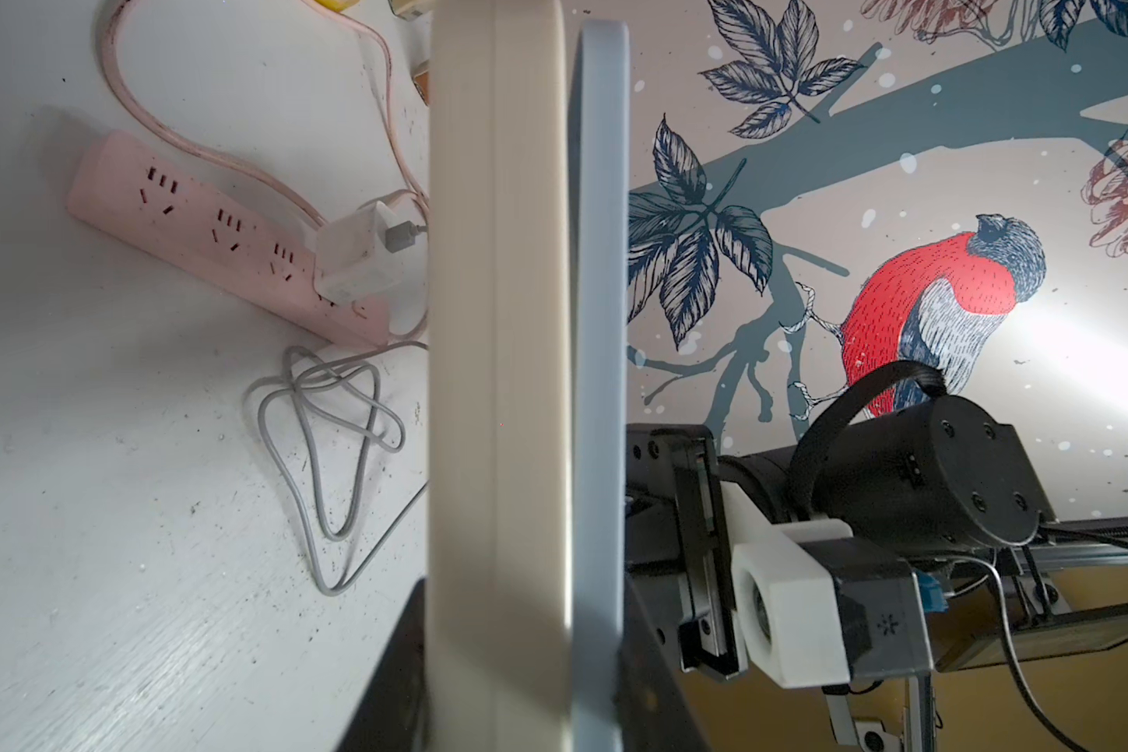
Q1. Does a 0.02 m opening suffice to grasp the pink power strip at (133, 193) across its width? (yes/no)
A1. No.

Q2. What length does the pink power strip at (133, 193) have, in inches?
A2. It comes to about 8.9 in.

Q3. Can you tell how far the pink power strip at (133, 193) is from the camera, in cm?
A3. Close to 27.2 cm.

